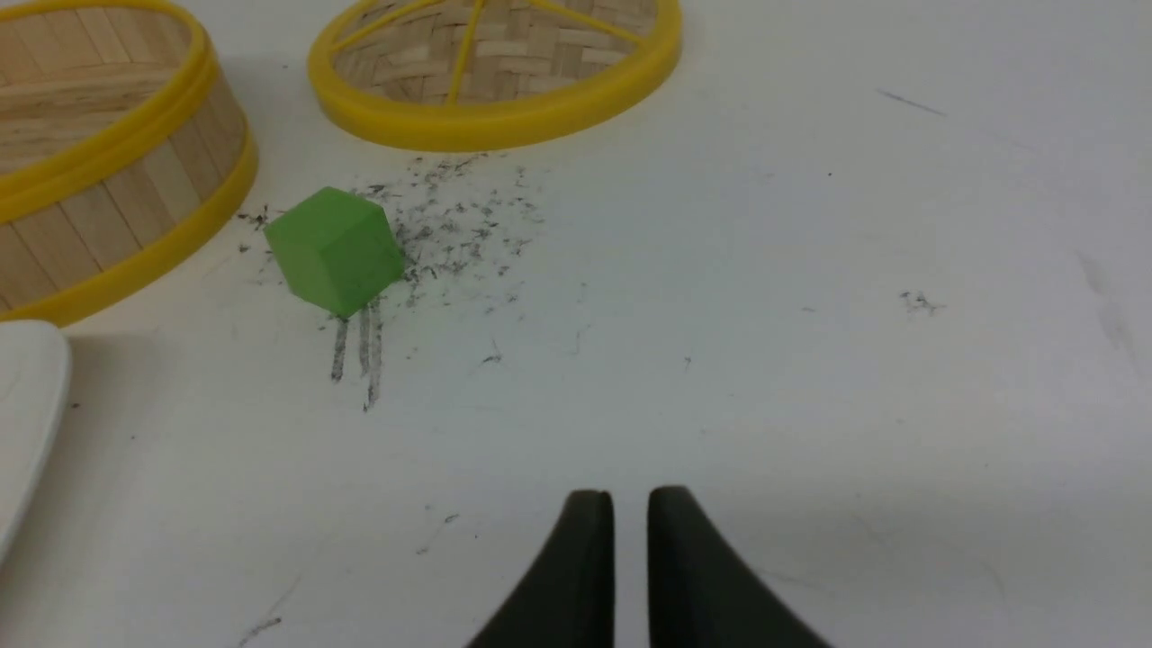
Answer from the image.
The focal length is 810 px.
If this image were mirrored top-to-bottom, would the small green cube seen at 337,253 then be to the right or left of the round yellow-rimmed bamboo steamer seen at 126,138?
Answer:
right
Which direction, right or left as seen by the camera, moves the round yellow-rimmed bamboo steamer horizontally farther from the woven yellow-rimmed lid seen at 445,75?
Answer:
left
